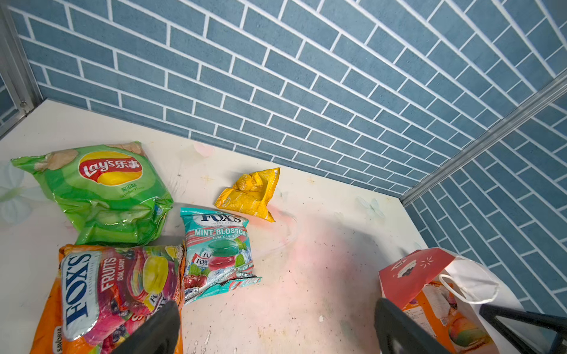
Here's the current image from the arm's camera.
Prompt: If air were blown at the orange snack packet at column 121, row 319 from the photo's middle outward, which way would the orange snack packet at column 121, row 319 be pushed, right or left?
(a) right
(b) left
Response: (b) left

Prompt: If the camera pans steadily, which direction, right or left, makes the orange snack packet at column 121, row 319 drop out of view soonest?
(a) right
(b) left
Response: (a) right

